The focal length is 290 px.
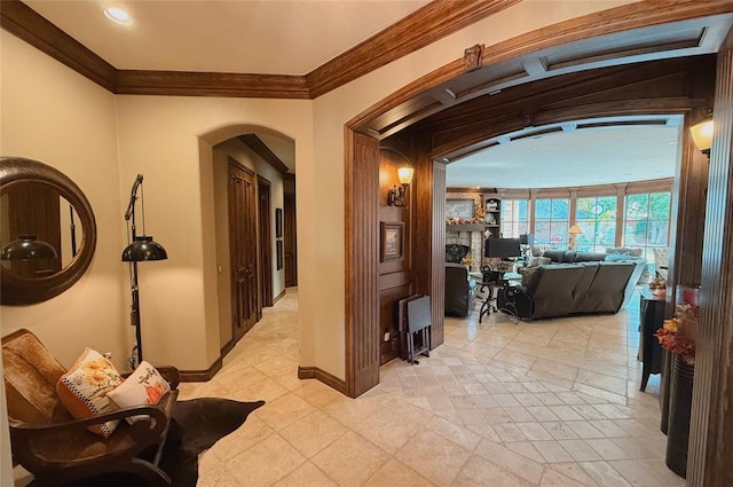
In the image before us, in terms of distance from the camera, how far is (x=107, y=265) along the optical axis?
2695 mm

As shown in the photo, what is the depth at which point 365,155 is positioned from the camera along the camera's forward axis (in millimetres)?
2814

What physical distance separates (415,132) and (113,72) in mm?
3192

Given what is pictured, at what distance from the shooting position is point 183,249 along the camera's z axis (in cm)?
298

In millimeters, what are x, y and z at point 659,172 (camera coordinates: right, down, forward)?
(7551, -1832, 7562)

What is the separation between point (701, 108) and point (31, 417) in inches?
202

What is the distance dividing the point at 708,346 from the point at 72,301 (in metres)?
4.05

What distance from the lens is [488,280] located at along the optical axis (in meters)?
5.36

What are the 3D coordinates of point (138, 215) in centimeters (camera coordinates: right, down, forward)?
(-226, -27, 290)

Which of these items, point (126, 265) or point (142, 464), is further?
point (126, 265)

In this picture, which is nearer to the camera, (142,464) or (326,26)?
(142,464)

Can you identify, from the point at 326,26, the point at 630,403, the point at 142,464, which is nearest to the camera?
the point at 142,464

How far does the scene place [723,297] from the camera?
1.28 m

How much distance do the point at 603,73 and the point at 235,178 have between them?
430cm

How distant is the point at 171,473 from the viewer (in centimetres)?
196

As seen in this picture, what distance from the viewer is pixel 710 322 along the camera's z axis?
4.47 feet

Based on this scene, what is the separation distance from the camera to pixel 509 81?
1.98 meters

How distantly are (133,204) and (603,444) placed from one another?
431cm

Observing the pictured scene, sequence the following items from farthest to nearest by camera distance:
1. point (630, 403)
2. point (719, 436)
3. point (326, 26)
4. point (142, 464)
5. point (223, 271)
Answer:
point (223, 271)
point (630, 403)
point (326, 26)
point (142, 464)
point (719, 436)

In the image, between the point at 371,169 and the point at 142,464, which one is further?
the point at 371,169

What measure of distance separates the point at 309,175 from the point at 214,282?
1604 millimetres

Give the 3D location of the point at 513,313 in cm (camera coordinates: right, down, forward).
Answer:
(266, 126, 530)

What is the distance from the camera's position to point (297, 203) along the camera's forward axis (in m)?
3.05
